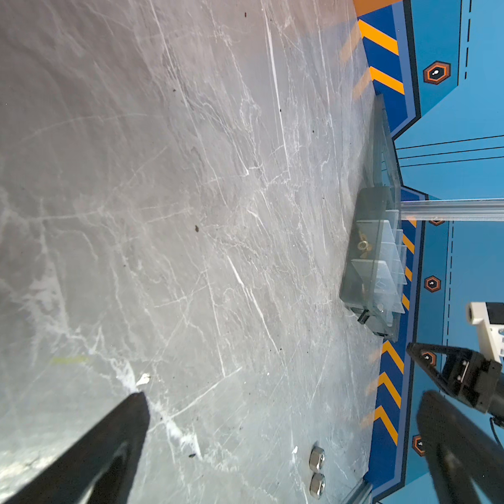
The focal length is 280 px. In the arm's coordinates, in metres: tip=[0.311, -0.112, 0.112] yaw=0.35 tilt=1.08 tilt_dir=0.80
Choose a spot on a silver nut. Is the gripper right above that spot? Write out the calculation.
Silver nut: at (318, 480)
Going straight down, the gripper lands at: (111, 346)
Gap right in the image ~ 0.256 m
Gap up in the image ~ -0.262 m
Image right, in the arm's axes = (cos(yaw), sin(yaw)) = (cos(0.35), sin(0.35)) = (0.939, 0.343)
Image up, in the arm's axes = (-sin(yaw), cos(yaw)) = (-0.343, 0.939)
Move = gap right * image right + gap up * image up = 0.256 * (0.939, 0.343) + (-0.262) * (-0.343, 0.939) = (0.330, -0.158) m
Target = tip + move = (0.311, -0.112) + (0.330, -0.158) = (0.641, -0.270) m
Distance to move = sqrt(0.330**2 + (-0.158)**2) = 0.366 m
Lined up (within 0.02 m)? 0.366 >= 0.02, so no
